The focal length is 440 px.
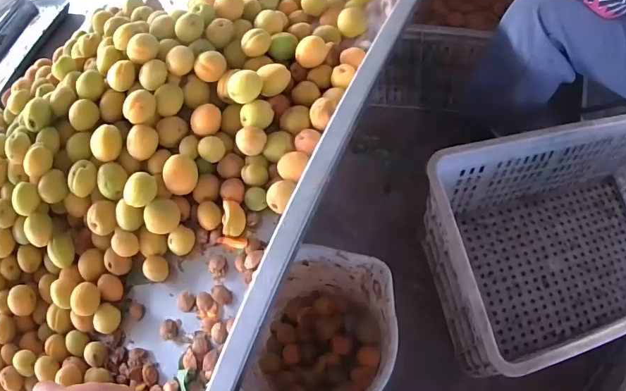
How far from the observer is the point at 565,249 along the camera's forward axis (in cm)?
81.9

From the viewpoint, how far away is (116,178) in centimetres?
49.2

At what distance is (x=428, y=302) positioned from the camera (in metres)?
0.817

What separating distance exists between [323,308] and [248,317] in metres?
0.386

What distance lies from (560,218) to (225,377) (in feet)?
2.620

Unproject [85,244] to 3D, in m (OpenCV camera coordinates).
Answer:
(-0.304, 0.058, 0.516)

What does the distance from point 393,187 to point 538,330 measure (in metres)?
0.440

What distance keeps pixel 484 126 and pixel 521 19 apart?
348 millimetres

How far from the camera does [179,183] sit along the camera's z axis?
1.605ft

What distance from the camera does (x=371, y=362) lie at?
0.706 m

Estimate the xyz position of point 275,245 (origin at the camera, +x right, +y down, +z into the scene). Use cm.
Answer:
(-3.8, 5.1, 43.8)

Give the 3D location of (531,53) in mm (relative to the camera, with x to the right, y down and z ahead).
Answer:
(338, -234, 602)

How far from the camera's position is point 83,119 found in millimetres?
491

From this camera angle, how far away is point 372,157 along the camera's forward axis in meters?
0.986

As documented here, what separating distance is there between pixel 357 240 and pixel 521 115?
42.5 cm

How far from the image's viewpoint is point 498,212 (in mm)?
881

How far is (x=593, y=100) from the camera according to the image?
0.975 m
